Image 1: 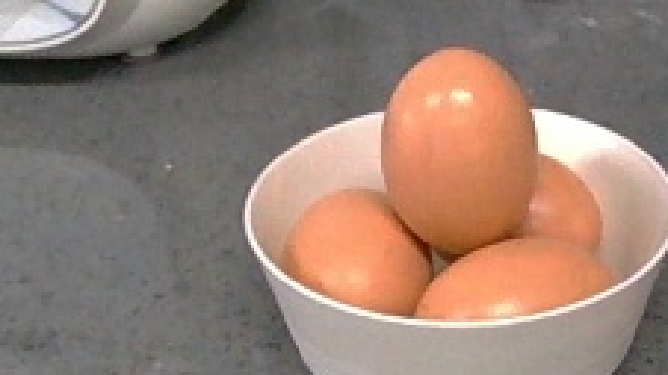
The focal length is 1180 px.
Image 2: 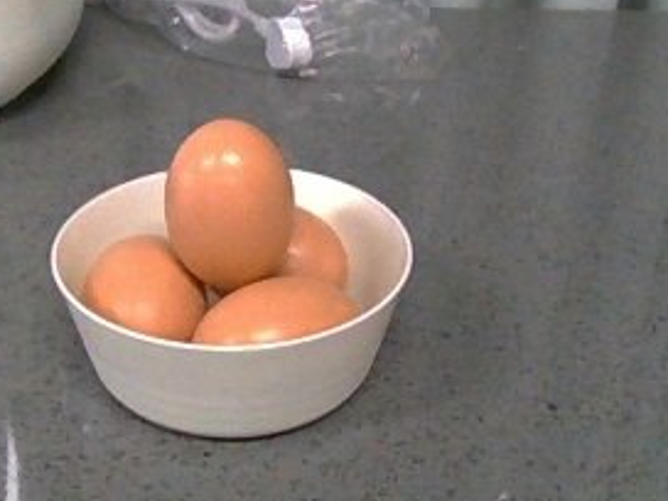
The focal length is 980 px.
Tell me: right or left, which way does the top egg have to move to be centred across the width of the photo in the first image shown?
left
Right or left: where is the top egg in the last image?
left
